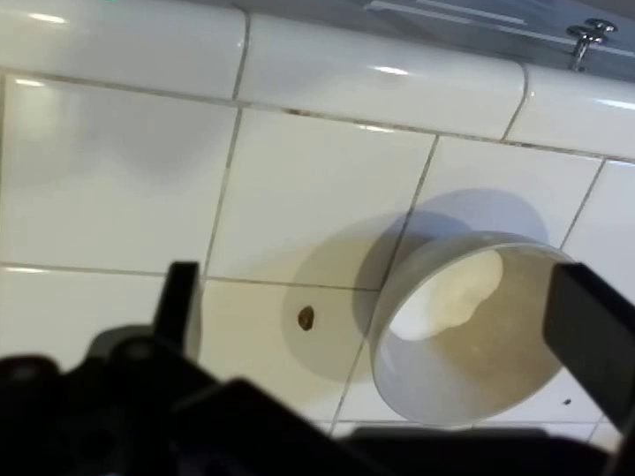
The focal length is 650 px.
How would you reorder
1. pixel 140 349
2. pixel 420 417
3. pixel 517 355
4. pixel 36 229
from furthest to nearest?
pixel 517 355, pixel 420 417, pixel 36 229, pixel 140 349

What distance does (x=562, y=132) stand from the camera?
0.379 m

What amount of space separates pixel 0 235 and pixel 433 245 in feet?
0.756

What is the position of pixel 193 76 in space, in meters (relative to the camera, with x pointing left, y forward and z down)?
(0.059, 0.301, -0.077)

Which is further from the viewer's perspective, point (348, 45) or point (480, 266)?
point (480, 266)

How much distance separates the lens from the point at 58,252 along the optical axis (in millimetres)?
329

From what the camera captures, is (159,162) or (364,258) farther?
(364,258)

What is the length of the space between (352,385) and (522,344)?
0.111m

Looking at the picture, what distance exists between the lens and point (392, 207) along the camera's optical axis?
374 millimetres

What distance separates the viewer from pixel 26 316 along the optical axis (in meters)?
0.343

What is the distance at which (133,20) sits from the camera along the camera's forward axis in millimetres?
280

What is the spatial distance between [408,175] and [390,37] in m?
0.076

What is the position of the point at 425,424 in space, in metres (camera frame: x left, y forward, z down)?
(-0.060, 0.378, 0.105)

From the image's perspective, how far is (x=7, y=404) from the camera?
9.6cm

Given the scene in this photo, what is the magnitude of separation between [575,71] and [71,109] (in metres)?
0.274

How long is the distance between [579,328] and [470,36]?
282 millimetres

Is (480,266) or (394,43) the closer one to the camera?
(394,43)

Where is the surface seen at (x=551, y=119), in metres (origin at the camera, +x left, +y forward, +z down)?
(-0.129, 0.373, -0.066)

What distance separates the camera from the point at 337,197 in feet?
1.180

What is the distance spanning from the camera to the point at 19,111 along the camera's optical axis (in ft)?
0.939

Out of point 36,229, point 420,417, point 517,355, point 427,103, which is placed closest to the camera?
point 36,229

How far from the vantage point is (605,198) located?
0.415 meters

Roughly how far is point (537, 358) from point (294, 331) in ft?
0.470
